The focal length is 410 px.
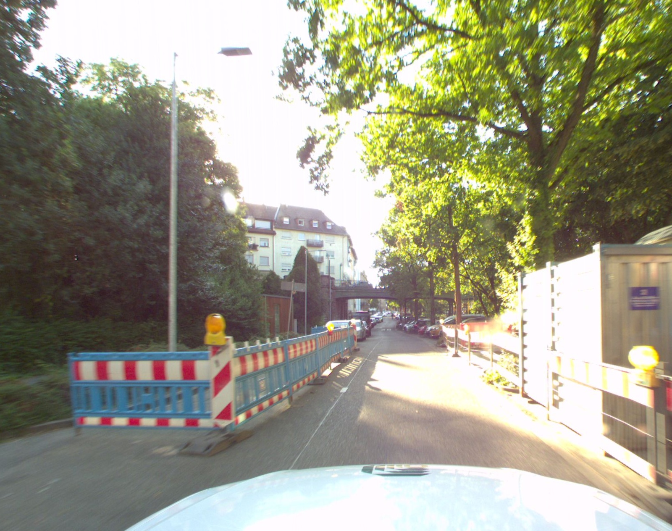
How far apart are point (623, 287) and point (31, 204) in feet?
43.0

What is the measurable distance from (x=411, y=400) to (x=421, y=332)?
103 ft

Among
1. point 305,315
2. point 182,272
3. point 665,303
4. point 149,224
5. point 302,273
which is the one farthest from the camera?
point 302,273

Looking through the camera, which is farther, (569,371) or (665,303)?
(569,371)

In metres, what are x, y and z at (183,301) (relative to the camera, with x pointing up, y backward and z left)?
(-1.58, -18.02, 6.21)

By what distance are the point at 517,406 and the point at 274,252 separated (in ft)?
226

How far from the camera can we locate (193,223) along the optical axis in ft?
48.5

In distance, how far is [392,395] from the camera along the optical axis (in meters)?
7.26

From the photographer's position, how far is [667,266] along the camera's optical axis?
4.04 metres

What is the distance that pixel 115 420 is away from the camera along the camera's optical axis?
18.5 ft

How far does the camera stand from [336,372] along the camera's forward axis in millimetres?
10570

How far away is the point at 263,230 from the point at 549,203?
66.6m

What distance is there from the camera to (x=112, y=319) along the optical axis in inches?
608

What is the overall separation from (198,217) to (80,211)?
5002mm

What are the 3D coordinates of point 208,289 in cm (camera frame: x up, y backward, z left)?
(-106, -1742, 503)

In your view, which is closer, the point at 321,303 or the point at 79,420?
the point at 79,420

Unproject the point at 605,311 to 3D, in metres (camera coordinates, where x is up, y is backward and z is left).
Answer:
(-0.49, -4.07, -2.95)

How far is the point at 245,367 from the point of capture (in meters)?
5.74

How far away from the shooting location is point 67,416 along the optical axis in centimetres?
639

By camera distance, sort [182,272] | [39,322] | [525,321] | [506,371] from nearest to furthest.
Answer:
[525,321] → [506,371] → [39,322] → [182,272]

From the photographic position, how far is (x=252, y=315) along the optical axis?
72.2ft

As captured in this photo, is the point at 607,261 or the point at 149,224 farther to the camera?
the point at 149,224

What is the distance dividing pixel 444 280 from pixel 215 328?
36420mm
